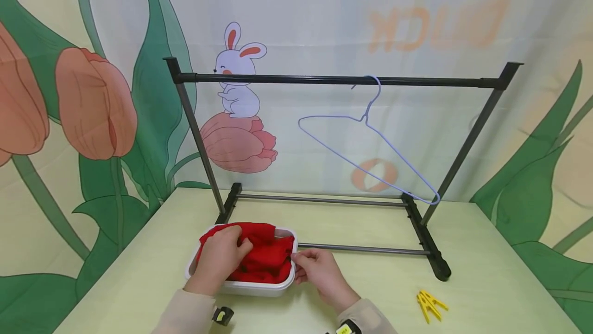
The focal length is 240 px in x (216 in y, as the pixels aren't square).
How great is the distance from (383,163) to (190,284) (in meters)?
0.595

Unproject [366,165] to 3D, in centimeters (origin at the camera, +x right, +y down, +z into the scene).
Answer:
(20.9, -0.6, 71.5)

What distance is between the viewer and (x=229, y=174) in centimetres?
81.3

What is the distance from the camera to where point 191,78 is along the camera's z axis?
45.7 centimetres

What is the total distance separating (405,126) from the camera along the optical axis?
660 millimetres

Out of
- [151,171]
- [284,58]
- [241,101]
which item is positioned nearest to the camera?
[284,58]

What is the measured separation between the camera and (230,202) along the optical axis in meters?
0.741

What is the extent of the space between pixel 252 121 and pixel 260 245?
36.7 centimetres

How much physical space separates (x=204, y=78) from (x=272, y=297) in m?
0.520

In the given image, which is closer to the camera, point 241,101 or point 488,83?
point 488,83

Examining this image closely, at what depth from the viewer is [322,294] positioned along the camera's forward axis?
0.437 meters

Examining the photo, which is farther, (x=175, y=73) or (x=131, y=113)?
(x=131, y=113)

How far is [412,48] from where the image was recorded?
0.528m

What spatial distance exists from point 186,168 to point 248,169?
0.286 metres

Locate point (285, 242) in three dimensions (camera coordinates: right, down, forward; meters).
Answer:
(-0.024, 0.182, 0.526)

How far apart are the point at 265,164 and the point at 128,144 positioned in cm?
37.2

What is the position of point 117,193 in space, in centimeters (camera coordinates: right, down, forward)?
(-43.7, 7.0, 58.4)

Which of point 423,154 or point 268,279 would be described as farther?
point 423,154

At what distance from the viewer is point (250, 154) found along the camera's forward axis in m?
0.743

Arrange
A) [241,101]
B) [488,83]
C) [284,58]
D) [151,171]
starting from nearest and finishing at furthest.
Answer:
1. [488,83]
2. [284,58]
3. [241,101]
4. [151,171]

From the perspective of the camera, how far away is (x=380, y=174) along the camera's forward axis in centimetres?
73.4

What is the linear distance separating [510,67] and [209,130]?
0.689 meters

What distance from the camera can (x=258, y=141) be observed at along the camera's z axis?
27.87 inches
